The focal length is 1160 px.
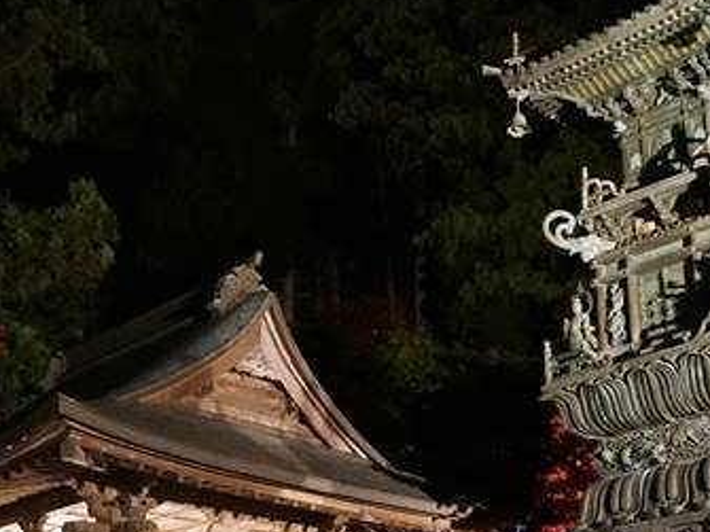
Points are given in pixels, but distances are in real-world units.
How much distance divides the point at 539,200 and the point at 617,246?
9.61 metres

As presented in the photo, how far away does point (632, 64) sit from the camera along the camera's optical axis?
25.9 feet

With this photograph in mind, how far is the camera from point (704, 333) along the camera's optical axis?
21.8ft

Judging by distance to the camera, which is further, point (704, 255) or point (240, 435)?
point (240, 435)

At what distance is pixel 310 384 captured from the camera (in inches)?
493

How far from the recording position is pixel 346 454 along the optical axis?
12.5 meters

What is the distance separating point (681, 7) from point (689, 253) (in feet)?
5.08

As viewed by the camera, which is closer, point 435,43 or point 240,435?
point 240,435

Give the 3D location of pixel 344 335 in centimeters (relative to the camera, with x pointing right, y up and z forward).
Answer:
(-21, -137, 2274)

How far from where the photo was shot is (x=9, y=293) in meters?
16.1

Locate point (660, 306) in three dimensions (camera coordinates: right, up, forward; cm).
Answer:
(194, -26, 737)

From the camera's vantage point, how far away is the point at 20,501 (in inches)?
417

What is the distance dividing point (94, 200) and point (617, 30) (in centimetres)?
1028

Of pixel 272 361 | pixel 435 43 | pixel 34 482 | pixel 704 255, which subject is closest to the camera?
pixel 704 255

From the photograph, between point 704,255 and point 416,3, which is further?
point 416,3

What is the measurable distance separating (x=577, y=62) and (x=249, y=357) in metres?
5.56

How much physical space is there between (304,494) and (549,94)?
13.6 feet

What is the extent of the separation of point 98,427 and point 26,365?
7019 millimetres

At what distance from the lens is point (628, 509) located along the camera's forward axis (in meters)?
6.69

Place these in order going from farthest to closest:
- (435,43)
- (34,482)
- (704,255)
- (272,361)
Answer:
1. (435,43)
2. (272,361)
3. (34,482)
4. (704,255)

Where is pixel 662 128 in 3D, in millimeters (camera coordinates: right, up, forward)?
(2084, 933, 7892)

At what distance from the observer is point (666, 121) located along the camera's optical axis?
788 centimetres

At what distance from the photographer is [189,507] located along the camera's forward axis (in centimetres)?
1059
